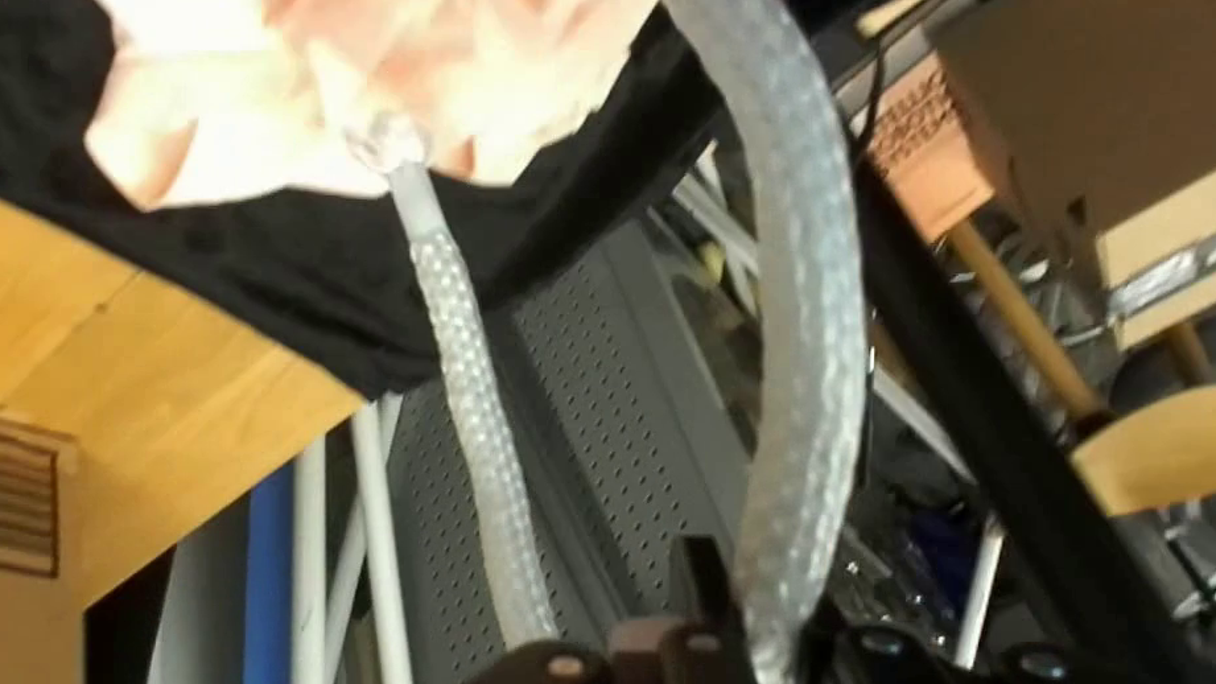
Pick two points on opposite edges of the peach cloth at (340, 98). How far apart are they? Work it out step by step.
Actual size ≈ 18.1 cm
Edges: (102, 98), (604, 98)
Size in the image = 604 - 102 = 502 px
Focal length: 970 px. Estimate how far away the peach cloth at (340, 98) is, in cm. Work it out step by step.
Distance from the camera = focal length · actual size / size in the image = 970 · 18.1 / 502 = 35.0 cm
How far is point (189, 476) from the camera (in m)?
0.573
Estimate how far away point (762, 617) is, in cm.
14.0
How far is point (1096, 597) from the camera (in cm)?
26.1
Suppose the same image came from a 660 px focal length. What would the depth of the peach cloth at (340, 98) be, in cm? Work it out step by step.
Distance from the camera = focal length · actual size / size in the image = 660 · 18.1 / 502 = 23.8 cm
